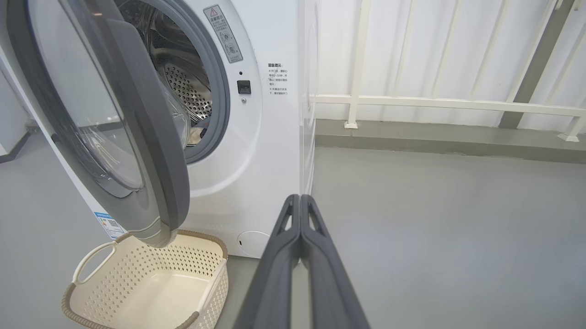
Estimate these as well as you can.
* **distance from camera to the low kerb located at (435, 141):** 104.5 centimetres
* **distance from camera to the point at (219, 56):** 36.0 centimetres
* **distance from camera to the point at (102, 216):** 60.1 centimetres
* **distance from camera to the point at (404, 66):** 103.9 centimetres
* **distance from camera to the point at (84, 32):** 16.0 centimetres
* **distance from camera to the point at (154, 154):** 20.7 centimetres
